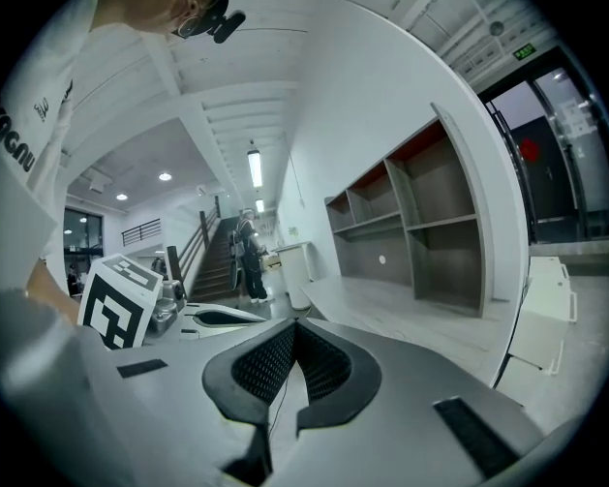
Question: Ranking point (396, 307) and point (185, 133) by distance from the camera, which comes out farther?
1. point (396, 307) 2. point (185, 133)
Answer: 2. point (185, 133)

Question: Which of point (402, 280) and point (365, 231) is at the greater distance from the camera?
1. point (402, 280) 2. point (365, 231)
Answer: 2. point (365, 231)

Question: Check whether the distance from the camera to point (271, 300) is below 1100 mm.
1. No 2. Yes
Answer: 1. No

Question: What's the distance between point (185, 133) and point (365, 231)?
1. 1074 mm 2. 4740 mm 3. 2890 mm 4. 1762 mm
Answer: 3. 2890 mm

